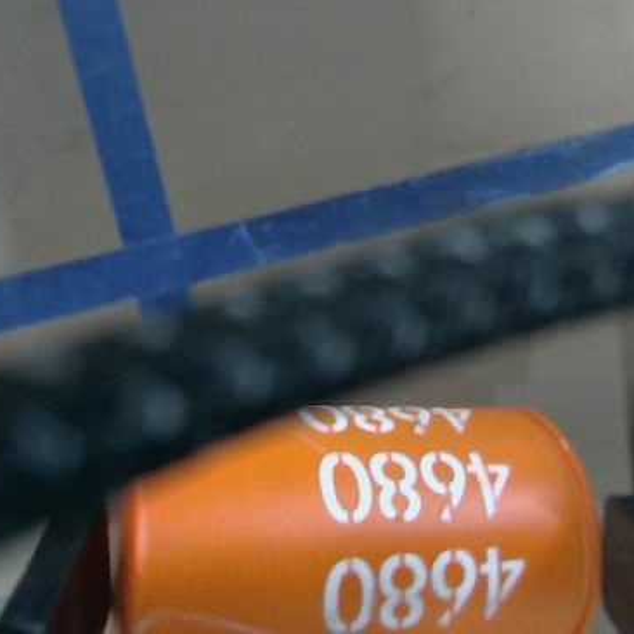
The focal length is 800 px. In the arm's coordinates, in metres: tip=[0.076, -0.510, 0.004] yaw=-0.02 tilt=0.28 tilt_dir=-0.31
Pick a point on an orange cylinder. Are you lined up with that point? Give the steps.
Orange cylinder: at (340, 520)
Spot straight below the gripper: (347, 509)
Error right in the image: about -0.012 m
Error up in the image: about 0.019 m
Image right, in the arm's axes = (cos(yaw), sin(yaw)) = (cos(-0.02), sin(-0.02)) = (1.000, -0.020)
Image up, in the arm's axes = (-sin(yaw), cos(yaw)) = (0.020, 1.000)
Move = error right * image right + error up * image up = -0.012 * (1.000, -0.020) + 0.019 * (0.020, 1.000) = (-0.012, 0.019) m
New position = tip + move = (0.076, -0.510) + (-0.012, 0.019) = (0.064, -0.491) m
Distance to move = sqrt((-0.012)^2 + 0.019^2) = 0.022 m
Lined up (within 0.02 m)? 0.022 >= 0.02, so no
